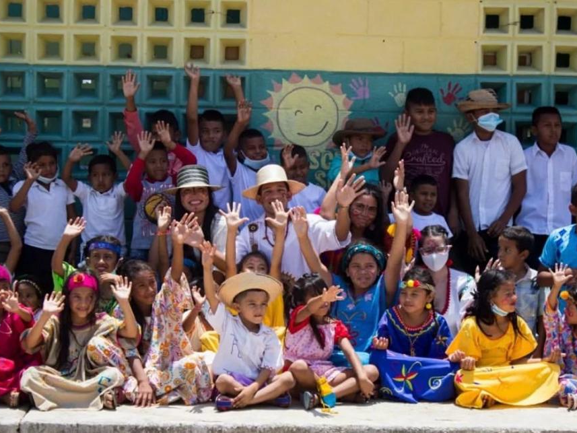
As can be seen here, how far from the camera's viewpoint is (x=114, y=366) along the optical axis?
6369 mm

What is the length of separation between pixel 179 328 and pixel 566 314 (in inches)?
97.4

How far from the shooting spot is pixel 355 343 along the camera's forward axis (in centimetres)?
685

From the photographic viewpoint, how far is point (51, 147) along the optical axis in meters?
7.82

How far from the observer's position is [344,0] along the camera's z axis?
8.23 meters

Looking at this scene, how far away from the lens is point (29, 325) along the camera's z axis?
6.48 meters

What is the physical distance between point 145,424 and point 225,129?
9.49 ft

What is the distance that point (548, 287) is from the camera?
707cm

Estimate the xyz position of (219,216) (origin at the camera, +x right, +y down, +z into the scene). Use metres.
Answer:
(-0.50, 0.00, 7.47)

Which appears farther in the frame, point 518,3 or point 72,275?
point 518,3

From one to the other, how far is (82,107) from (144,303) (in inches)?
87.2

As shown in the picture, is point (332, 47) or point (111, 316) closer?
point (111, 316)

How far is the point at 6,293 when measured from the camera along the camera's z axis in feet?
20.9

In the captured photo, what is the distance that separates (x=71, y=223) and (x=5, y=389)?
131cm

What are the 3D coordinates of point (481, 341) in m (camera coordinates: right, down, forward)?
(1.23, 0.79, 6.60)

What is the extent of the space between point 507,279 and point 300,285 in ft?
4.28

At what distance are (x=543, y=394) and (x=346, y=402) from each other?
4.03 ft

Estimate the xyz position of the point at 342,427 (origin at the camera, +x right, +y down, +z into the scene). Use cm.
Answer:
(31, 122, 598)

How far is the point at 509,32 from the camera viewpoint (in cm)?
831

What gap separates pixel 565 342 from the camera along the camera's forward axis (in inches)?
262

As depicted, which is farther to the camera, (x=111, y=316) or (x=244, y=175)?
(x=244, y=175)
